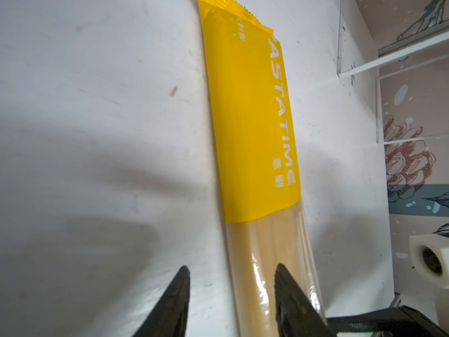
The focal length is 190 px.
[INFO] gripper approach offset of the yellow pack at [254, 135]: 7.1 cm
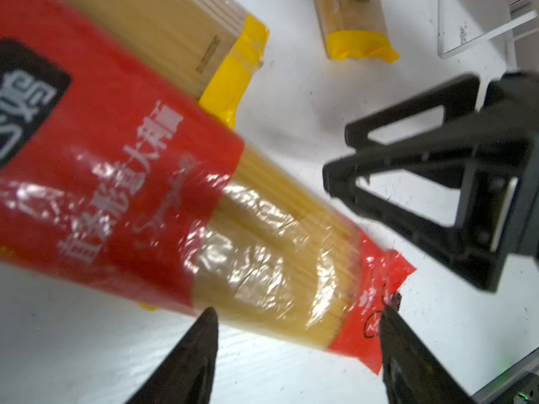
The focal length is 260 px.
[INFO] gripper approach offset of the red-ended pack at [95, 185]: 1.9 cm
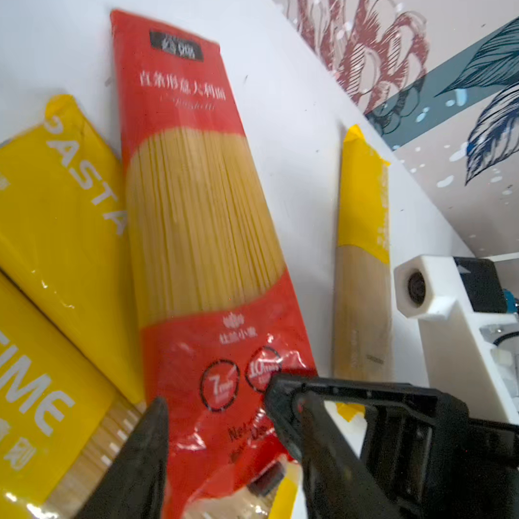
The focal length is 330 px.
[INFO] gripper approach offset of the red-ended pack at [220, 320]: 6.5 cm
